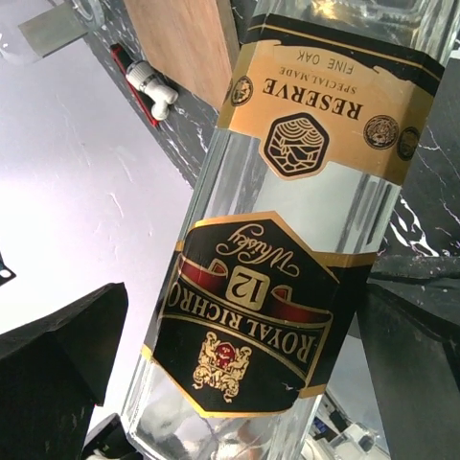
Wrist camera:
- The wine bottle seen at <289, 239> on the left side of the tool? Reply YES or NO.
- NO
